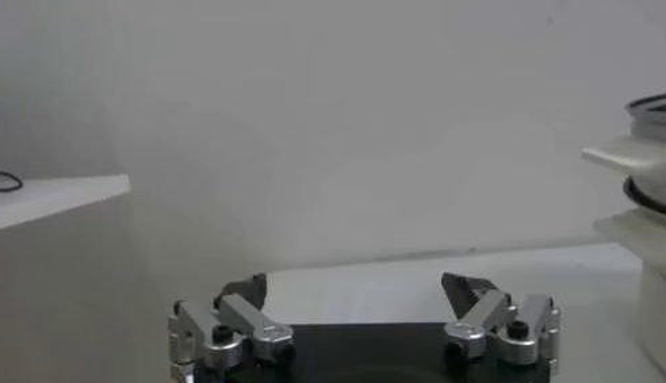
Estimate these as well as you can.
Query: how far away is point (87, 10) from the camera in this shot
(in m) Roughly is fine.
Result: around 0.71 metres
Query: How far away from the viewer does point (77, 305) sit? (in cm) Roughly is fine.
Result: around 85 centimetres
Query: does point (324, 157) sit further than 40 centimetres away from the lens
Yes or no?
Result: yes
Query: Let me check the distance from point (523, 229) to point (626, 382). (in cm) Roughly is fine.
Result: around 32 centimetres
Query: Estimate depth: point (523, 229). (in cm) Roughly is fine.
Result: around 67 centimetres
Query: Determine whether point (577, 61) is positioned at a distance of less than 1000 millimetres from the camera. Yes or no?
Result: yes
